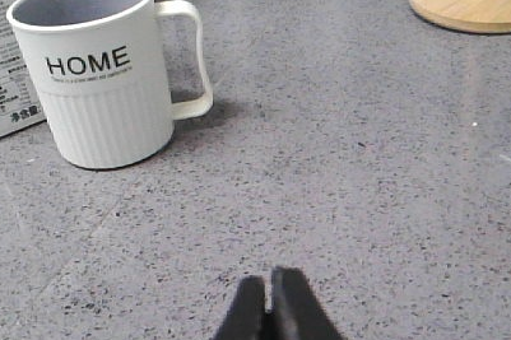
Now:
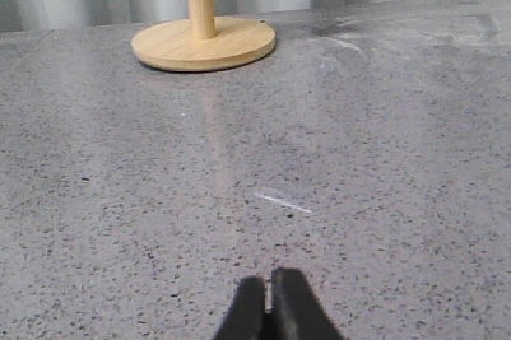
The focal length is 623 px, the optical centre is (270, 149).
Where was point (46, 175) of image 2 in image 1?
[327, 132]
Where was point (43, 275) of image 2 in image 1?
[329, 240]
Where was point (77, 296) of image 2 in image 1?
[358, 270]
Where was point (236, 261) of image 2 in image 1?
[505, 275]
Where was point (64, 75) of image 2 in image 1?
[339, 15]
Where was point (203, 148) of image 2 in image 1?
[475, 133]
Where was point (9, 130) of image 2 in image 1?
[292, 73]
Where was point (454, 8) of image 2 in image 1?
out of view
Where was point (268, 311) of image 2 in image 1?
on the gripper
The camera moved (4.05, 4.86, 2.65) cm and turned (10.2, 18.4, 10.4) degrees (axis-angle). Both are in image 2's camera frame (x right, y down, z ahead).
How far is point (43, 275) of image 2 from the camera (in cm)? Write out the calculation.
In image 1: (329, 240)
Lens distortion: small
Without the rotation = (329, 240) rotated by (-10.2, -18.4, -10.4) degrees = (152, 366)
Disparity in x = 152 - 43 = 109 px
Pixels from centre = 152 - 270 = -118 px
Depth = (focal length * move right - pixels from centre * move ahead) / disparity = (623 * 4.05 - (-118) * 2.65) / 109 = (2523.15 - (-312.7)) / 109 = 2835.85 / 109 = 26.0 cm
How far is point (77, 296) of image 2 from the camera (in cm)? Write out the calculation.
In image 1: (358, 270)
Lens distortion: small
Without the rotation = (358, 270) rotated by (-10.2, -18.4, -10.4) degrees = (188, 390)
Disparity in x = 188 - 77 = 111 px
Pixels from centre = 188 - 270 = -82 px
Depth = (focal length * move right - pixels from centre * move ahead) / disparity = (623 * 4.05 - (-82) * 2.65) / 111 = (2523.15 - (-217.3)) / 111 = 2740.45 / 111 = 24.7 cm
